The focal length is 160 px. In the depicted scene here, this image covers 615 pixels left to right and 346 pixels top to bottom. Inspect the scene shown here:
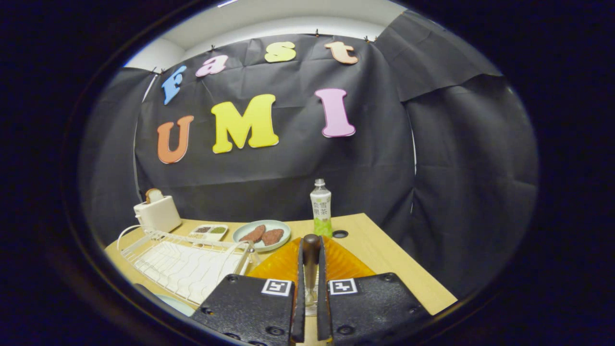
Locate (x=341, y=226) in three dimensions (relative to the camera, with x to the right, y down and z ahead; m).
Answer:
(0.106, 0.205, 0.525)

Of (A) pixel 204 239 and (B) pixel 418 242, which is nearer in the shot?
(A) pixel 204 239

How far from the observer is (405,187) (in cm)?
71.1

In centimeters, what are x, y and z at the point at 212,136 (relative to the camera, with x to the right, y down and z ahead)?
(-51.9, -24.0, 65.7)

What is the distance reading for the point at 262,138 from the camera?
0.69 metres

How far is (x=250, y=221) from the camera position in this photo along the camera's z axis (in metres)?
0.71

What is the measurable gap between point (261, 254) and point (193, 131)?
2.581ft

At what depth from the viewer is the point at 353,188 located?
73.2 cm

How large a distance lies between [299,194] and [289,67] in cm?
81.5

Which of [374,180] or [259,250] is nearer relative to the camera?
[259,250]

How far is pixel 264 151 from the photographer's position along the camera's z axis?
0.69 meters

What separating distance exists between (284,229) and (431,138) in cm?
77.8

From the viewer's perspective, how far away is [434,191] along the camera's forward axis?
1.827 feet

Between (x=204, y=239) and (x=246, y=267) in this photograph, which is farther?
(x=204, y=239)

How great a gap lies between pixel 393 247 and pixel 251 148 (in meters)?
0.72

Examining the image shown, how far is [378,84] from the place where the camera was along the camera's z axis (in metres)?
0.67

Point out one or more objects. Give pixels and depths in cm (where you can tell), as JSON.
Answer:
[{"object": "table", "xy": [384, 250], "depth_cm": 33.1}, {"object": "orange plate", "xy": [343, 264]}, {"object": "white dish rack", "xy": [187, 266]}, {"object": "spoon", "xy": [311, 262]}]

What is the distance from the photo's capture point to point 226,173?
2.235 feet
